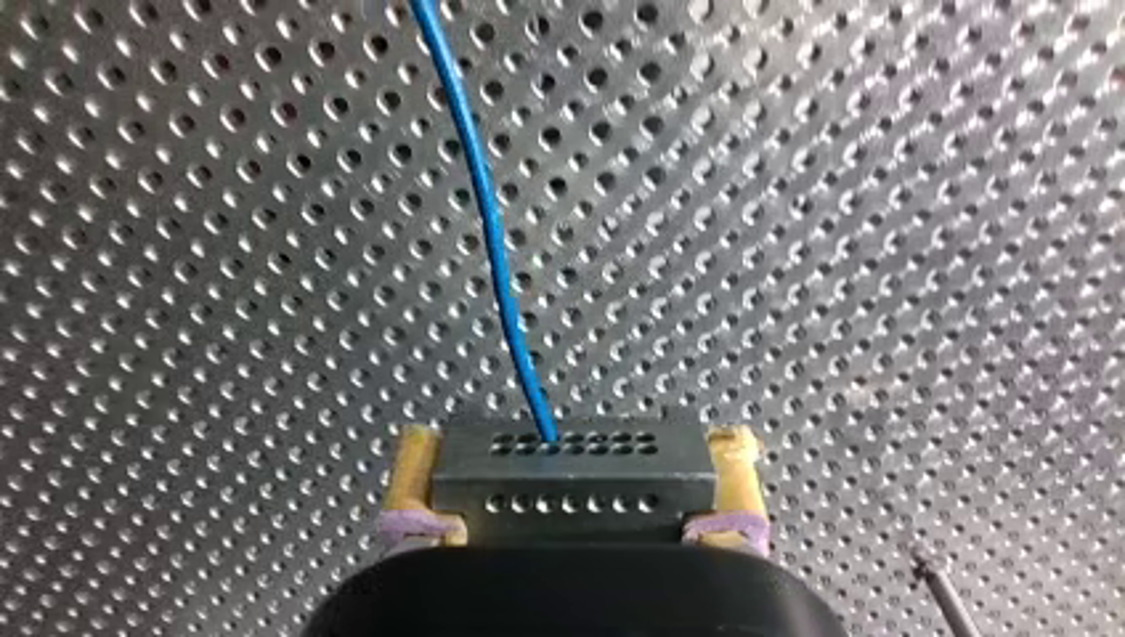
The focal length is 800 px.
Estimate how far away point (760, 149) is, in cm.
32.0
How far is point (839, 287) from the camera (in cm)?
35.4
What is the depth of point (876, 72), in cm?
30.6
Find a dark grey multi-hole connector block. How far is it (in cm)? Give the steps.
Location: (606, 484)
Edges: (433, 478), (714, 474)
Span in pixels = √((714 - 433)² + (478 - 474)²) = 281 px
Real span ≈ 4.0 cm
Depth = focal length · real span / span in pixels = 800 · 4.0 / 281 = 11.4 cm
